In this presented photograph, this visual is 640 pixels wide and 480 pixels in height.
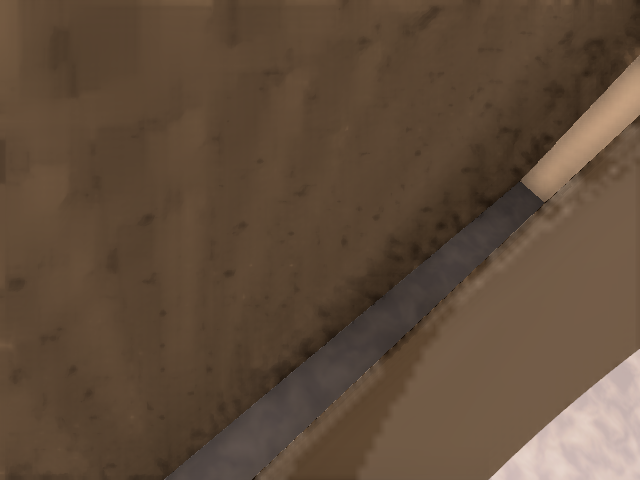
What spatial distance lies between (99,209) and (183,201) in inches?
1.15

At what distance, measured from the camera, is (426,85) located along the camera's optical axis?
21.7cm

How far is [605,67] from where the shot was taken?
0.647m

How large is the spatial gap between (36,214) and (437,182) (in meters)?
0.355

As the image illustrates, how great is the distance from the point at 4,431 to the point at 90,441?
0.098 meters

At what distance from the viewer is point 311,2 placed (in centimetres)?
11.7

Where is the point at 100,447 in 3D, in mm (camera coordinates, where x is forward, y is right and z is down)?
(290, -138, 130)

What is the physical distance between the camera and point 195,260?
0.183 m

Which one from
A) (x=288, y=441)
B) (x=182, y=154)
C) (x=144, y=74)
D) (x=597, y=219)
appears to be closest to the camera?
(x=597, y=219)

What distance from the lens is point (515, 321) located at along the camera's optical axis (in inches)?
1.60

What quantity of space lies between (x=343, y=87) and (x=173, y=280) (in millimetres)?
98

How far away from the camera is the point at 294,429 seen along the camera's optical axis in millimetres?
714

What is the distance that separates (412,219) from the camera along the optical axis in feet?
1.538

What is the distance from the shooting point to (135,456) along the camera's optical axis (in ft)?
1.268

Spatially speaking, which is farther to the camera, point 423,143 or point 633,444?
point 633,444

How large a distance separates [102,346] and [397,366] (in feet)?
0.391

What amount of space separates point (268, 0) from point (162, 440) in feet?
1.348

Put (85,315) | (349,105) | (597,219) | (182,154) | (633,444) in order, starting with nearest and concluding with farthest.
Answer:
(597,219)
(182,154)
(85,315)
(349,105)
(633,444)

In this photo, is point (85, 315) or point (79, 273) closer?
point (79, 273)

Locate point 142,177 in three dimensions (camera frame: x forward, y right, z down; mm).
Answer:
(122, -47, -16)

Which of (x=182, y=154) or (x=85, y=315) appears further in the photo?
(x=85, y=315)

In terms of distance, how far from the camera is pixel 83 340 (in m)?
0.167

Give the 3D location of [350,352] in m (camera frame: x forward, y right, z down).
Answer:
(0.805, 0.053, 0.196)
